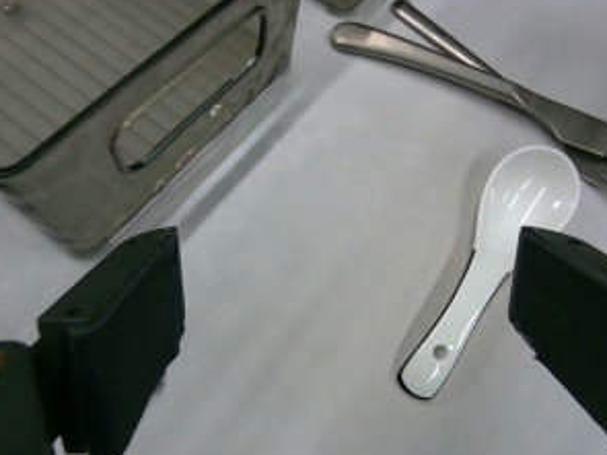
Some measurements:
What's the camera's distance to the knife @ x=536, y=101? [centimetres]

24.5cm

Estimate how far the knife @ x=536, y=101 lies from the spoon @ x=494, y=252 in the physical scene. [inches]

3.7in

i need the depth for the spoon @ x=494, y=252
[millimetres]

216mm

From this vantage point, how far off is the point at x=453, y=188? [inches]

9.0in

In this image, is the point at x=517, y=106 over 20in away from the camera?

no

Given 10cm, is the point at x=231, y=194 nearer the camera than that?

no

